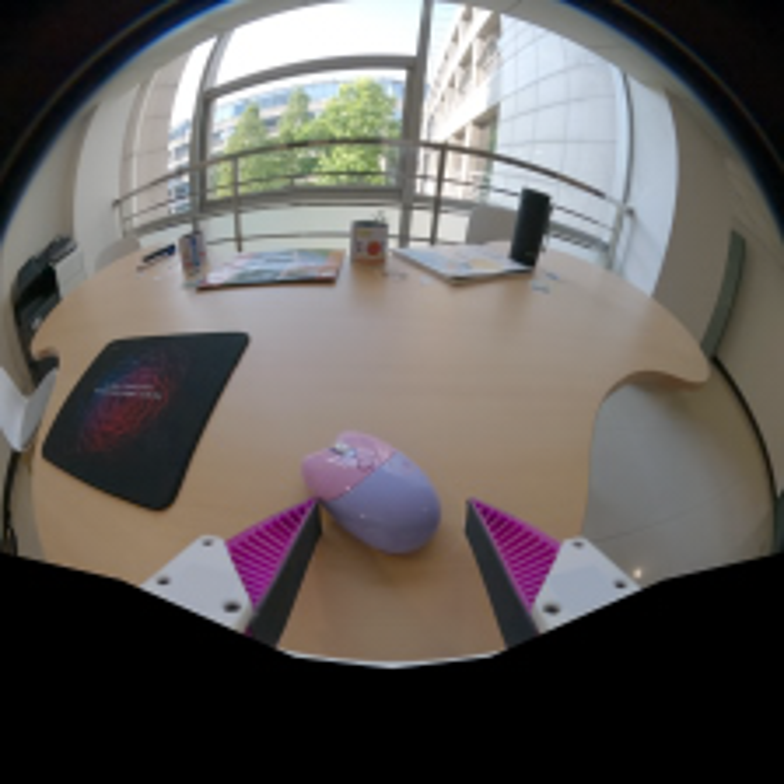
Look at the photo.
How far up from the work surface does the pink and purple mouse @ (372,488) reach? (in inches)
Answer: 1.5 in
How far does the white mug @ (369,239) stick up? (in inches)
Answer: 3.4 in
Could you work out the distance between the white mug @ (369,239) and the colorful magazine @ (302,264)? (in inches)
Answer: 5.4 in
